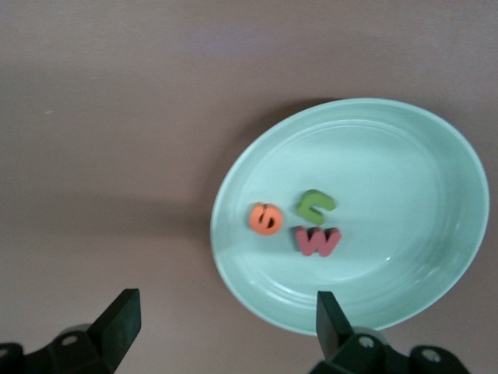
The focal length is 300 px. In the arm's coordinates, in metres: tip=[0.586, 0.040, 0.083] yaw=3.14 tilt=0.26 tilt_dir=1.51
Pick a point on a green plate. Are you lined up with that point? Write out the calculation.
Green plate: at (389, 171)
Where the gripper would land: (237, 230)
Gap right in the picture ≈ 0.114 m
Gap up in the picture ≈ 0.044 m
Picture right, in the arm's axes = (cos(yaw), sin(yaw)) = (cos(3.14), sin(3.14)) = (-1.000, 0.002)
Picture up, in the arm's axes = (-sin(yaw), cos(yaw)) = (-0.002, -1.000)
Move = gap right * picture right + gap up * picture up = 0.114 * (-1.000, 0.002) + 0.044 * (-0.002, -1.000) = (-0.114, -0.044) m
New position = tip + move = (0.586, 0.040) + (-0.114, -0.044) = (0.472, -0.004) m
Distance to move = sqrt((-0.114)^2 + (-0.044)^2) = 0.122 m
Lined up (within 0.02 m)? 0.122 >= 0.02, so no
